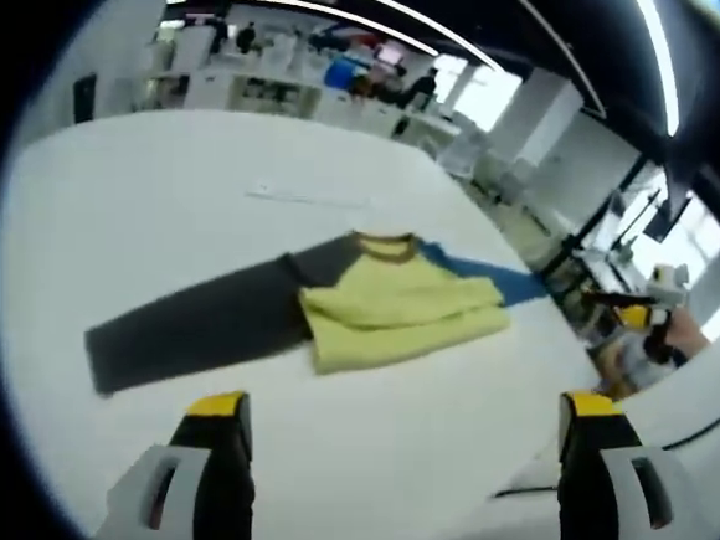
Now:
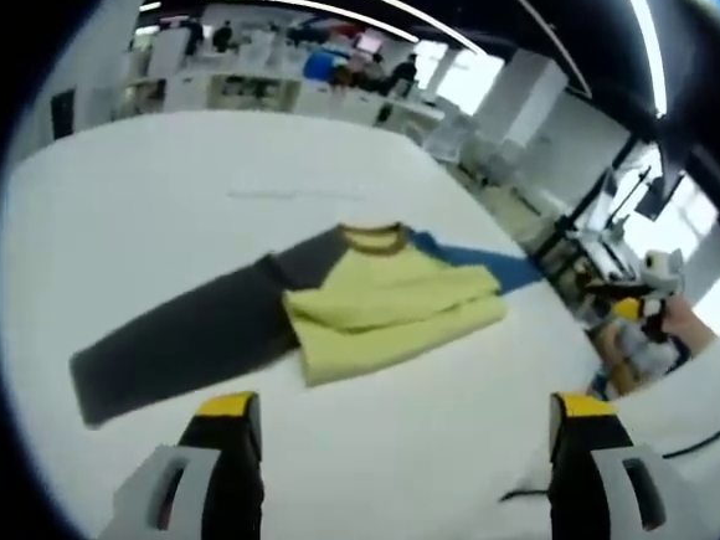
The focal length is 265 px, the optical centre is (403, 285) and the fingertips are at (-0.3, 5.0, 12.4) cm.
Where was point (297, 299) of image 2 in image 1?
[312, 296]
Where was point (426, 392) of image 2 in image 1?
[427, 391]
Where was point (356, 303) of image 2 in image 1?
[367, 304]
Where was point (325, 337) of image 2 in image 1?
[336, 331]
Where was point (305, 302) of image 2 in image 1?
[320, 299]
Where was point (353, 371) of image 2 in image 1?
[361, 365]
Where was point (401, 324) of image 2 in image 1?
[407, 326]
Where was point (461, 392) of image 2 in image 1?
[460, 394]
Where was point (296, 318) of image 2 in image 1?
[310, 312]
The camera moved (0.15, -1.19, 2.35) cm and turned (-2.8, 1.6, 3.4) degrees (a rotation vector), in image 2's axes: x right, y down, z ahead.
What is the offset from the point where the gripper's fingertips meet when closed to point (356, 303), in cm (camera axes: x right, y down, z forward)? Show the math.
In image 1: (367, 304)
Lens distortion: small
Without the rotation = (367, 304) rotated by (2.8, -1.6, -3.4) degrees = (360, 293)
Disparity in y = 293 - 303 = -10 px
Pixels from centre = 293 - 285 = 8 px
Depth = (focal length * move down - pixels from centre * move ahead) / disparity = (265 * (-1.19) - 8 * 2.35) / (-10) = (-315.35 - 18.8) / (-10) = -334.15 / (-10) = 33.4 cm
Right of the camera = (x - centre x) * depth / focal length = (356 - 403) * 33.4 / 265 = -5.9 cm
Down from the camera = (y - centre y) * depth / focal length = (303 - 285) * 33.4 / 265 = 2.3 cm
Offset = (right, down, depth) - fingertips = (-5.9, 2.3, 33.4) - (-0.3, 5.0, 12.4) = (-5.6, -2.7, 21.0) cm
Would the fingertips close on that exact spot? no
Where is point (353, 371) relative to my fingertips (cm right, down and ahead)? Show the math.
In image 1: (361, 365)
Lens distortion: too large to triangulate
Depth by eye ~ 27.4 cm
Right of the camera ~ -5.5 cm
Down from the camera ~ 9.4 cm
Offset = (right, down, depth) - fingertips = (-5.5, 9.4, 27.4) - (-0.3, 5.0, 12.4) = (-5.2, 4.4, 15.0) cm
Would the fingertips close on that exact spot? no
